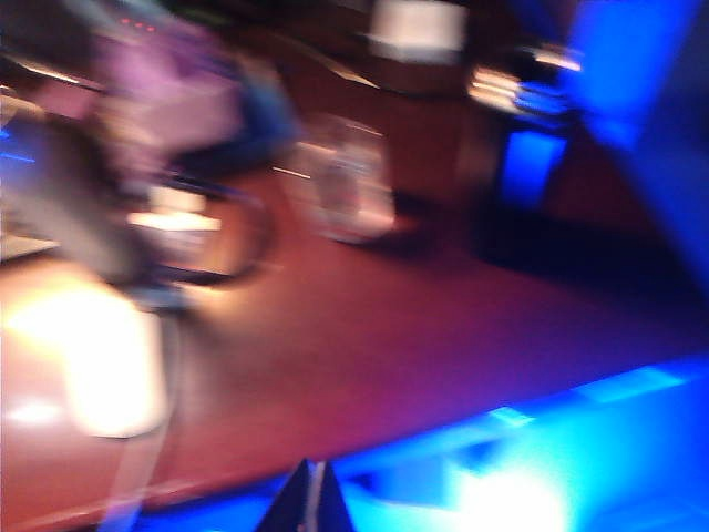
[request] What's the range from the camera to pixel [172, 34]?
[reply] 21.1 inches.
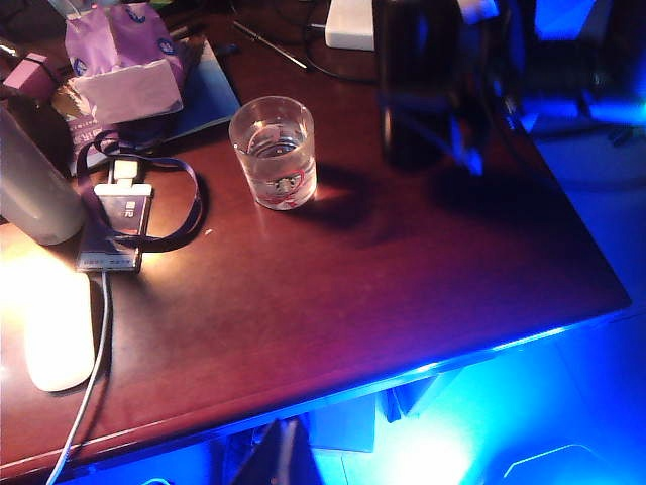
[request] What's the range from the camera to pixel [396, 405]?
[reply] 48.7 inches.
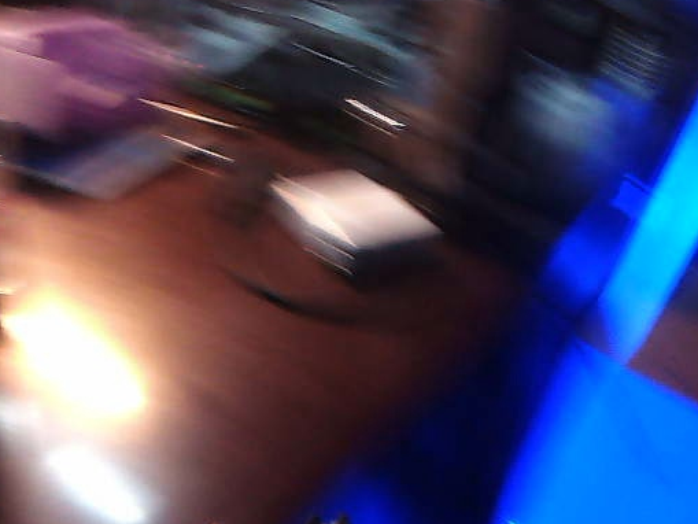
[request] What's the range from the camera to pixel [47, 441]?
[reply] 11.6 inches.
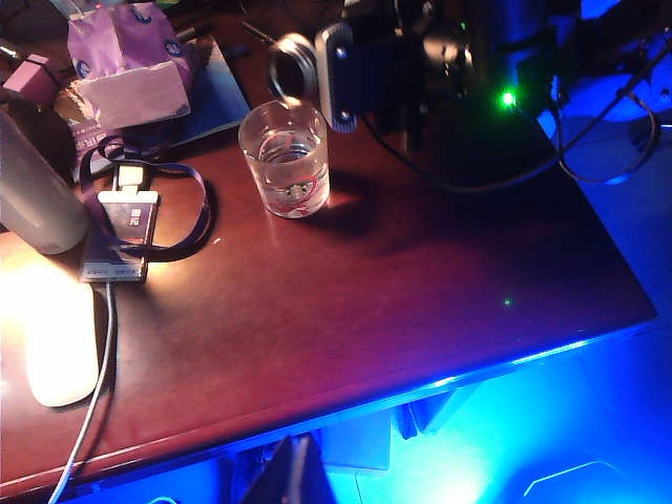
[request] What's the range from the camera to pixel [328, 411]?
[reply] 16.0 inches.
